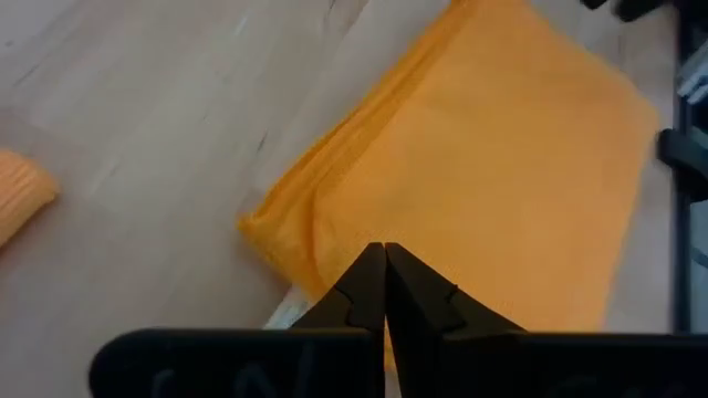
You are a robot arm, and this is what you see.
- Depth check: is the point at (248, 71) in front of the point at (443, 22) from the camera's point of view?
A: Yes
B: No
- A
- Estimate depth: the point at (74, 62).
A: 0.135 meters
B: 0.249 meters
- A
- How far does the camera sit from the point at (565, 237)?
A: 0.206 meters
B: 0.119 meters
- A
- How far is the point at (510, 170) from where the picture was taken?
A: 0.203 meters
B: 0.307 meters
C: 0.135 meters
- A
- Estimate the camera's range to the point at (664, 275).
A: 0.147 meters
B: 0.232 meters
C: 0.367 meters
- B
